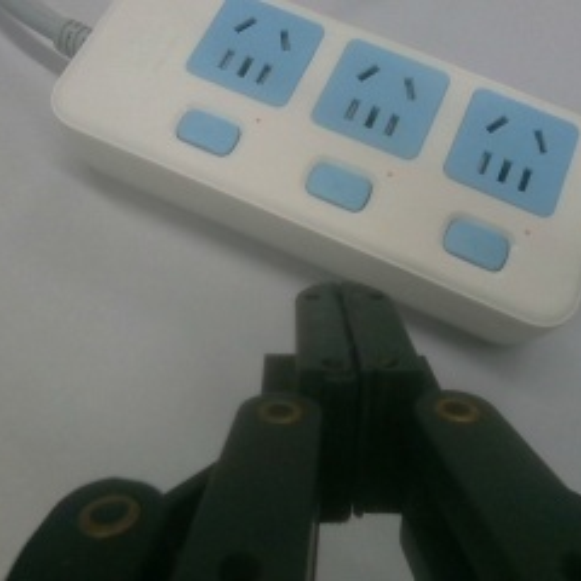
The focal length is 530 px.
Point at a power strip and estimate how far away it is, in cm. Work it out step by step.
Position in the image: (393, 168)
Edges: (293, 253), (381, 39)
Size in pixels = sqrt((381 - 293)^2 + (253 - 39)^2) = 231 px
Actual size: about 7.3 cm
Depth = focal length * actual size / size in pixels = 530 * 7.3 / 231 = 16.7 cm
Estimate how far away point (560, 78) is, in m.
0.198
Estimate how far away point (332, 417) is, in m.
0.077
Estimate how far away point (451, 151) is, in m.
0.154
